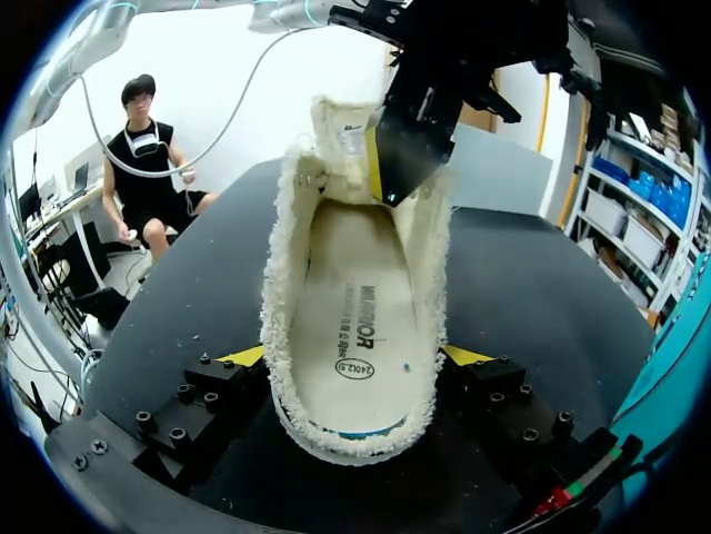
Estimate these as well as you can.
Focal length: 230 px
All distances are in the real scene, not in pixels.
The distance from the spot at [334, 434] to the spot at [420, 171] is 12.5 cm.
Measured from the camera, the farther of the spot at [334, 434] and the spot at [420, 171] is the spot at [420, 171].
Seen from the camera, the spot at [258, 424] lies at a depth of 9.0 cm.
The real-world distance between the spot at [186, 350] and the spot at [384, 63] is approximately 163.0 cm.
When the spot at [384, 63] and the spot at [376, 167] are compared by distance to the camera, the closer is the spot at [376, 167].
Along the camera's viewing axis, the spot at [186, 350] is 11.5 cm out.
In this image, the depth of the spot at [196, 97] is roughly 99.1 cm.
